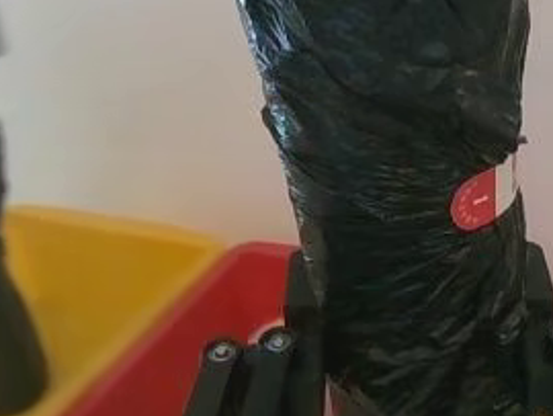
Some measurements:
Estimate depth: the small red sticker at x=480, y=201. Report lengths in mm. 137 mm
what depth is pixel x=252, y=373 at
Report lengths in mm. 148 mm
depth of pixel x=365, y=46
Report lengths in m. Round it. 0.12 m
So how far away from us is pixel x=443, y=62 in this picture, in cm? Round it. 12 cm
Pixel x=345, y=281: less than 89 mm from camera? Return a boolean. False
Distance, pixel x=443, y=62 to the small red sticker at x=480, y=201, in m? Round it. 0.03 m
